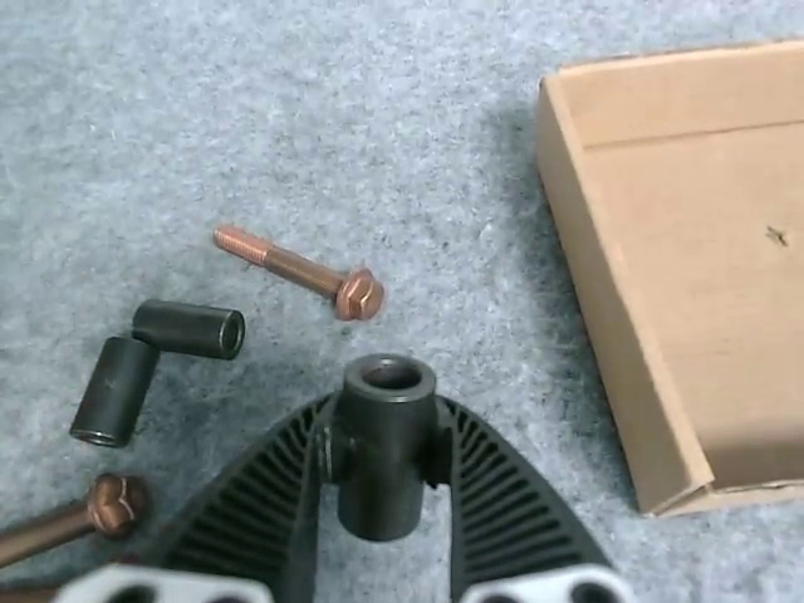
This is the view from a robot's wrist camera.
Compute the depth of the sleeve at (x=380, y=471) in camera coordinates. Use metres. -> 0.111
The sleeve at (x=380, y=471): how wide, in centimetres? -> 2.4
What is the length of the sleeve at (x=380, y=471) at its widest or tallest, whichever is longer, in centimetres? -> 3.9
